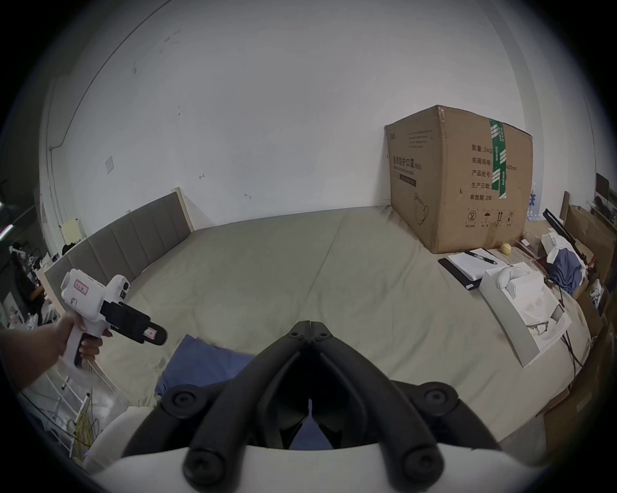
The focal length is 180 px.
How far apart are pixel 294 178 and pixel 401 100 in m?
0.84

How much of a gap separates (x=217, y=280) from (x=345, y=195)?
86.7cm

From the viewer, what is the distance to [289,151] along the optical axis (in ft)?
3.28

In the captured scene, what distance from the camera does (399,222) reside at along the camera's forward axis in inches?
32.16

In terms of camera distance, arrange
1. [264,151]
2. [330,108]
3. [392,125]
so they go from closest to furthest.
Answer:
1. [392,125]
2. [330,108]
3. [264,151]

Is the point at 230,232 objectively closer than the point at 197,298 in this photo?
No

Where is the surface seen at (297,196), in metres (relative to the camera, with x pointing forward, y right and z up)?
(1.133, -0.071, 0.323)

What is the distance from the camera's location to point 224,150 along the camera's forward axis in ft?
3.33

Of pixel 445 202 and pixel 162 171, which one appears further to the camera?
pixel 162 171

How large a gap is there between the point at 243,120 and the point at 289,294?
107.0cm

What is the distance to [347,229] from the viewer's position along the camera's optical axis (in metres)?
0.82

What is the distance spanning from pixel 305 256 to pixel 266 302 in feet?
0.80

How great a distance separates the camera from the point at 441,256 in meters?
0.53

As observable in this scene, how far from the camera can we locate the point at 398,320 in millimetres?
357

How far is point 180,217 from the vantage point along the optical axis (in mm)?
1179

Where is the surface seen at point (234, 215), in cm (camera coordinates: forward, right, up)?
(124.3, -53.2, 22.5)

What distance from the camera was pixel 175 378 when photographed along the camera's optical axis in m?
0.26

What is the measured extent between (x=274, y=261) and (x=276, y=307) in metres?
0.23

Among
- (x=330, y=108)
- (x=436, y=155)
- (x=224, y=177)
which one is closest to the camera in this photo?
(x=436, y=155)

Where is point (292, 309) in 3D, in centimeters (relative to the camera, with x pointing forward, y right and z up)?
(44.5, -4.0, -15.9)

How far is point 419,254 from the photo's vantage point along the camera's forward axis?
55.8 cm

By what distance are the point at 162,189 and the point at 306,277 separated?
4.916 ft

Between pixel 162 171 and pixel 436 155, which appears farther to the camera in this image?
pixel 162 171
